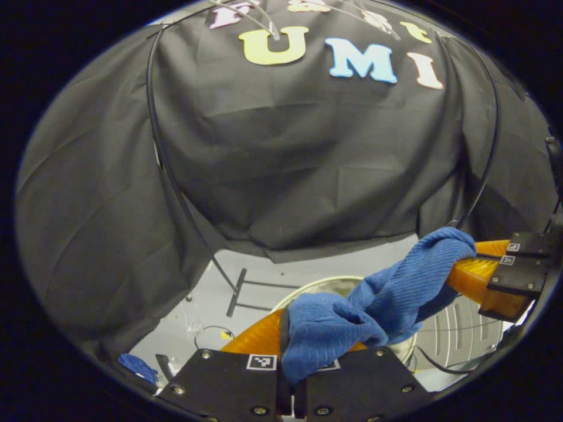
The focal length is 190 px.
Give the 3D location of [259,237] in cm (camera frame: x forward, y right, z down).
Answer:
(96.8, -11.6, 15.5)

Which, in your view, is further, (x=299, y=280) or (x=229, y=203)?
(x=229, y=203)

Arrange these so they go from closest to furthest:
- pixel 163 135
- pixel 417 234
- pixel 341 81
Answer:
pixel 341 81
pixel 163 135
pixel 417 234

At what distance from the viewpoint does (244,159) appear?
778 mm

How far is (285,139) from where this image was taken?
0.733 metres

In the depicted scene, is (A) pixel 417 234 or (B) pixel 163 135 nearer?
(B) pixel 163 135

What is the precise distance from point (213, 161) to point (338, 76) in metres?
0.700

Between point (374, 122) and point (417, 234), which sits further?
point (417, 234)

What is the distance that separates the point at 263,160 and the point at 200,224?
0.514 metres

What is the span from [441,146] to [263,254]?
1096mm

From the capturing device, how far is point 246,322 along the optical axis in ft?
2.072

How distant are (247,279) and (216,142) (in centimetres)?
72.3

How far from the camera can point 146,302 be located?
63.1 centimetres

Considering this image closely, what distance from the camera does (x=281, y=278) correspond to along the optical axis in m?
0.806

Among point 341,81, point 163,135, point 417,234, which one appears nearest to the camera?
point 341,81

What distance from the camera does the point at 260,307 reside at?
0.690m

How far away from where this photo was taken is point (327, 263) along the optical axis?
83.3cm

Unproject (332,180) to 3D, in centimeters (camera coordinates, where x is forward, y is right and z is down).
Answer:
(79.7, 22.6, -15.6)

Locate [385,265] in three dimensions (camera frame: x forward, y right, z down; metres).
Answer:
(0.752, 0.488, 0.291)

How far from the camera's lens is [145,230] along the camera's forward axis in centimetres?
69.5

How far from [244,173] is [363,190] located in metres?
0.536

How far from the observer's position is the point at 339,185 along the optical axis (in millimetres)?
796

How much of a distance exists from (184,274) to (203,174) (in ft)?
1.995
